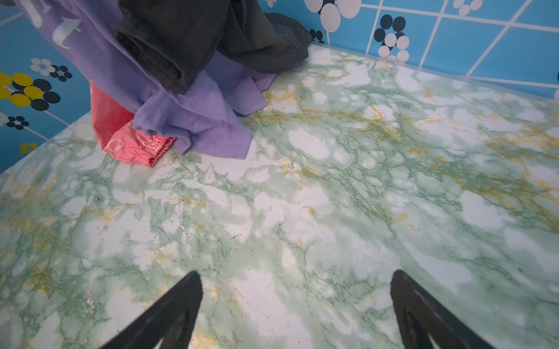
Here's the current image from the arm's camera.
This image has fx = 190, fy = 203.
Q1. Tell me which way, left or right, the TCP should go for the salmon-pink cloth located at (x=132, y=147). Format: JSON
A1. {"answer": "left"}

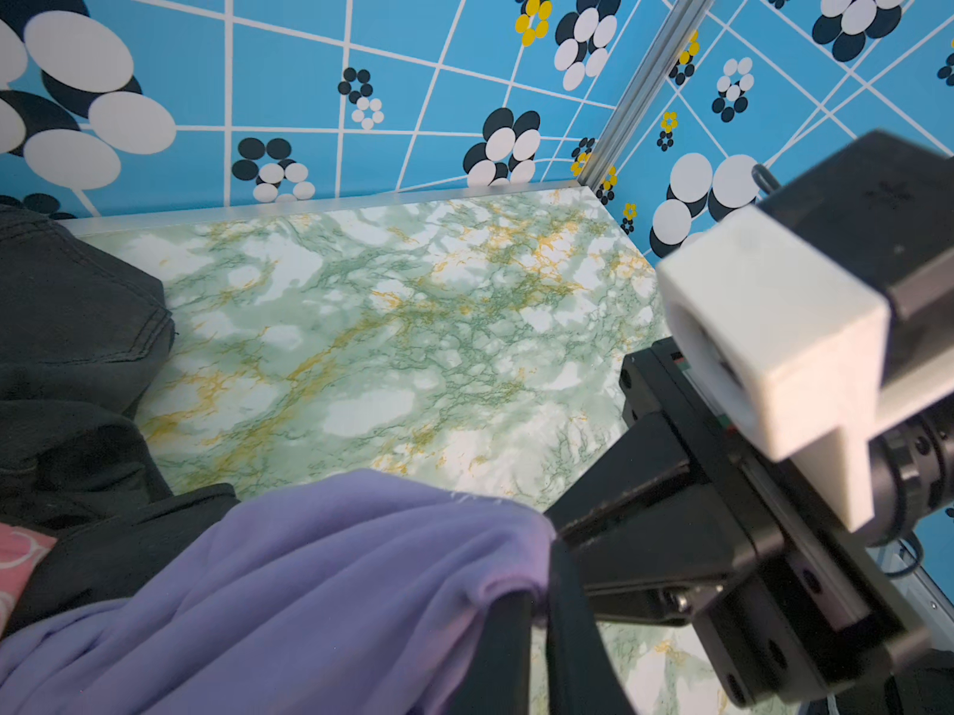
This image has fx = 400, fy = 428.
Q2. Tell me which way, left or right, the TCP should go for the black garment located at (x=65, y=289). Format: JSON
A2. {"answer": "left"}

